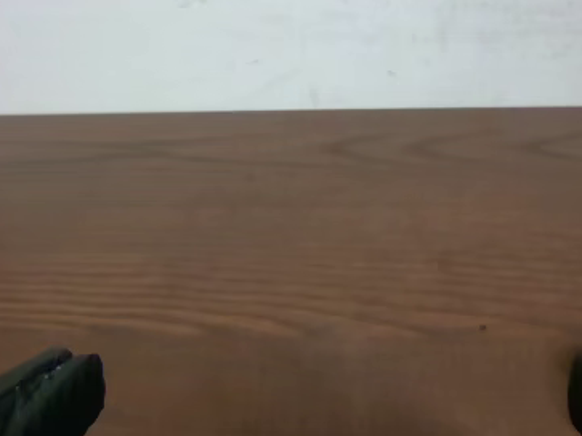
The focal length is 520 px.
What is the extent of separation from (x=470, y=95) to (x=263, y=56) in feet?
0.791

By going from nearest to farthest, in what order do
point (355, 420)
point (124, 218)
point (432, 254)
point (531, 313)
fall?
point (355, 420) < point (531, 313) < point (432, 254) < point (124, 218)

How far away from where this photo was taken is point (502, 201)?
42.6 cm

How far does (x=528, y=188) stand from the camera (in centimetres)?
43.8

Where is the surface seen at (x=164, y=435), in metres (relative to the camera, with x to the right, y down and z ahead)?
(-0.065, 0.112, 0.281)

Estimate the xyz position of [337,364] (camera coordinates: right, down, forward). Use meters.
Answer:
(0.028, 0.085, 0.305)

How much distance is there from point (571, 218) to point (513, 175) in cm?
7.5

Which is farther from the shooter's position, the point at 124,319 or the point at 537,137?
the point at 537,137

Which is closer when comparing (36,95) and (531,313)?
(531,313)

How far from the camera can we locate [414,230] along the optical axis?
405mm

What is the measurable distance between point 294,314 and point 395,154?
0.759 ft

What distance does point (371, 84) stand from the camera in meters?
0.589

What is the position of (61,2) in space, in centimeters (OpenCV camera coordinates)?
(-25.3, -24.0, 59.0)

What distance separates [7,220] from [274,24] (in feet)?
1.071

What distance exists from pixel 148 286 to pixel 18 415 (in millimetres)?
308

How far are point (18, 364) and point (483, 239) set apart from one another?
324mm

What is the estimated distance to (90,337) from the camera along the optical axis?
34.6 cm

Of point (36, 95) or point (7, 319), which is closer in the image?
point (7, 319)

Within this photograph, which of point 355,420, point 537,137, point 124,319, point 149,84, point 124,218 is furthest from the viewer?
point 149,84

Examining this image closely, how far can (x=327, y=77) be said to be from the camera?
0.592 metres

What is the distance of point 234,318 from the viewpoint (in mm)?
345

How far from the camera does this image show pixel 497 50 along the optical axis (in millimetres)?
545

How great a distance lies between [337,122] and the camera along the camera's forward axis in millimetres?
585
